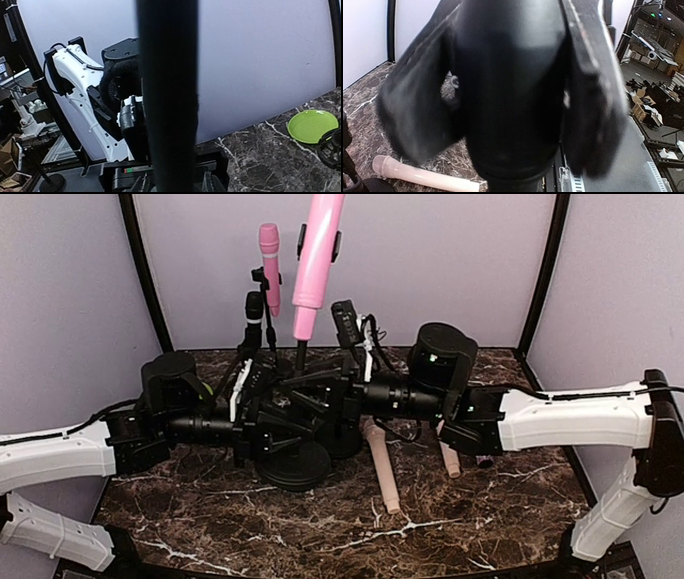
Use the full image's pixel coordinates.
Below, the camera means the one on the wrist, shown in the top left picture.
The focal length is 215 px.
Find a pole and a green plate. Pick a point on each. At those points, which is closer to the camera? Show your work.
Pole: at (167, 70), depth ≈ 4.3 cm
Green plate: at (311, 125), depth ≈ 52.4 cm
Compare the depths: 4.3 < 52.4
Closer: pole
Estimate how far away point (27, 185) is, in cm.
86.7
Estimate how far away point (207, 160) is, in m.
0.16
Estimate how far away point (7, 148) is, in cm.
214.9
